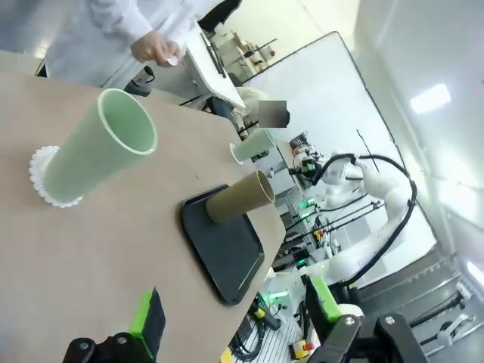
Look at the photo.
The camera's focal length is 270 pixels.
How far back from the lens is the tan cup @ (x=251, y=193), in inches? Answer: 24.4 in
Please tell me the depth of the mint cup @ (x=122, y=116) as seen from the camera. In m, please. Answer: 0.317 m
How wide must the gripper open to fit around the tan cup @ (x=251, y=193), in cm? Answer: 7.0 cm
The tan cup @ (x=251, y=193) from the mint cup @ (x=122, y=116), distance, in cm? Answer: 36.5 cm
